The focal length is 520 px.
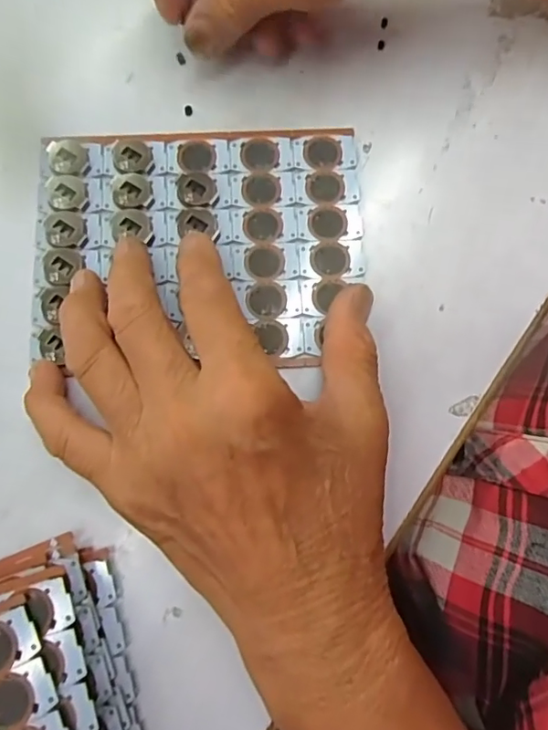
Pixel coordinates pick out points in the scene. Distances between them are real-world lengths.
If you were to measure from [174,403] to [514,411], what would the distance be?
0.169 m

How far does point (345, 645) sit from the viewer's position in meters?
0.168

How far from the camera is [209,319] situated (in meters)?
0.186

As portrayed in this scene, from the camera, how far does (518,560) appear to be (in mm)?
230

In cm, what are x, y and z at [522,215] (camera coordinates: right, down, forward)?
(11.8, -7.1, 24.9)

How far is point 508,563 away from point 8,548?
0.211 metres

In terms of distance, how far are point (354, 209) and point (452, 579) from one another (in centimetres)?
17.8

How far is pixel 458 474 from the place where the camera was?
267mm

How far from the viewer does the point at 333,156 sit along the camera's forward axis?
0.251 metres

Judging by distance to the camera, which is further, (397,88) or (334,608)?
(397,88)

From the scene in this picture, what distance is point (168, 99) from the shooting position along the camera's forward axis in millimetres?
258

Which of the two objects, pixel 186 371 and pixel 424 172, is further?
pixel 424 172

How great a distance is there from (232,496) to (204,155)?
6.51 inches

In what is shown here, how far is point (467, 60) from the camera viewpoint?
26.7 centimetres

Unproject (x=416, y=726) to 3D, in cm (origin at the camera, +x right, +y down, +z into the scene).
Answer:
(4.6, 11.6, 16.8)

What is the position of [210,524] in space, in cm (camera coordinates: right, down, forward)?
(-2.1, 5.4, 17.6)

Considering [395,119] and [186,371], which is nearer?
[186,371]

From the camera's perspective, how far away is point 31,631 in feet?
0.600

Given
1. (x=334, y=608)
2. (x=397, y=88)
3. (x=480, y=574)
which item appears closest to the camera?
(x=334, y=608)

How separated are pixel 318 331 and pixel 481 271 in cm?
8.2

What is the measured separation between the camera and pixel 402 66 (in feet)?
0.875

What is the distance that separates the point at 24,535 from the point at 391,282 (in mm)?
190

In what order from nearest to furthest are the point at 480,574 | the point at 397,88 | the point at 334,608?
the point at 334,608 → the point at 480,574 → the point at 397,88
